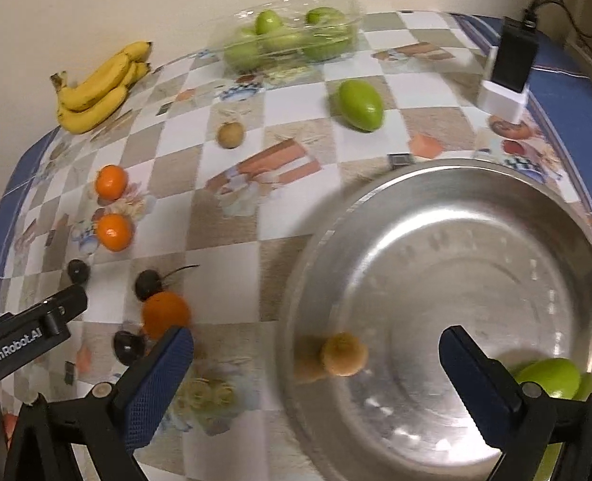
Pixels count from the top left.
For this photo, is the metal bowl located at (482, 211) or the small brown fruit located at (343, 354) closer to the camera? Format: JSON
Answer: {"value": "small brown fruit"}
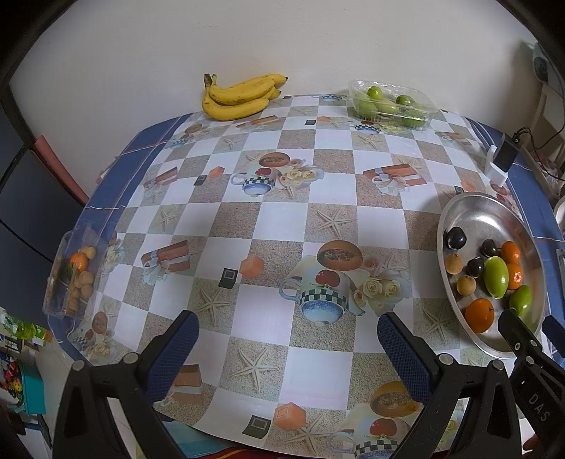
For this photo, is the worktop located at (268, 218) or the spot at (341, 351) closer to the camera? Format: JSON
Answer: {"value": "spot at (341, 351)"}
